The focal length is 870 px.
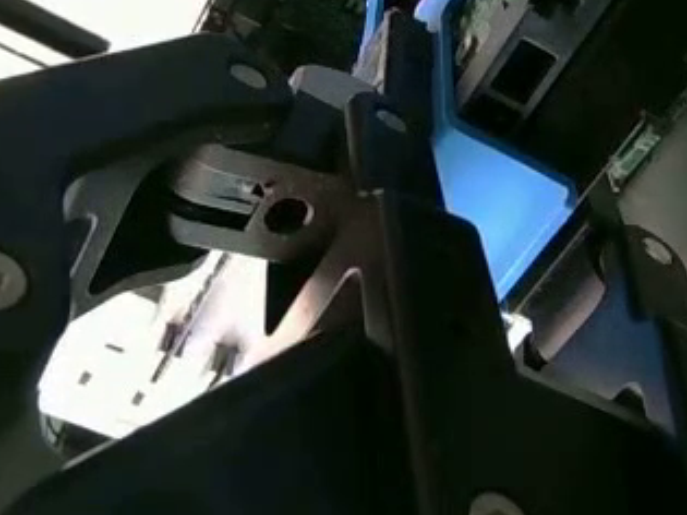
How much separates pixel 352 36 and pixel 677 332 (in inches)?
14.65

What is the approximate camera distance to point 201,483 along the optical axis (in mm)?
67

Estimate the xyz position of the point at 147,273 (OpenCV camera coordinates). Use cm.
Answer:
(-2.2, 0.2, 10.2)

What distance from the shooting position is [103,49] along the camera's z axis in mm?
310

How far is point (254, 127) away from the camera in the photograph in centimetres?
10.3

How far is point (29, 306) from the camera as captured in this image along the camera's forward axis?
71 millimetres

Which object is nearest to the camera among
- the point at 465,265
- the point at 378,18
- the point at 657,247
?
the point at 465,265

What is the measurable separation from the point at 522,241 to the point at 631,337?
0.032 metres

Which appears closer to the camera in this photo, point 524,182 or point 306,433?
point 306,433

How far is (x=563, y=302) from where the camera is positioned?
4.92 inches

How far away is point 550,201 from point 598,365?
29mm

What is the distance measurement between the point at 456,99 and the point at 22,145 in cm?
6.9

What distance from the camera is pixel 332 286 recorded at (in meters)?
0.098

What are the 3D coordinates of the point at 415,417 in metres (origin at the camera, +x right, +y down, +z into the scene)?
(0.006, 0.013, 0.072)

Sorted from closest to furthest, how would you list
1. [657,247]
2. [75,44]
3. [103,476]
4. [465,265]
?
[103,476], [465,265], [657,247], [75,44]

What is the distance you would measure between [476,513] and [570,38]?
0.076m

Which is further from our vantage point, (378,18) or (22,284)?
(378,18)

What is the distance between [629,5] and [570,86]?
0.015m

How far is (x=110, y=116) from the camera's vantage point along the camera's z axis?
92 millimetres

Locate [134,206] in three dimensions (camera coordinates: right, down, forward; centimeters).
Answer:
(-2.4, -0.6, 10.4)

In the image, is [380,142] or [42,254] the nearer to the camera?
[42,254]

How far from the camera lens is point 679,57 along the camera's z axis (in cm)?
11.8

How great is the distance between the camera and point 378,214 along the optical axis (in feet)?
0.304
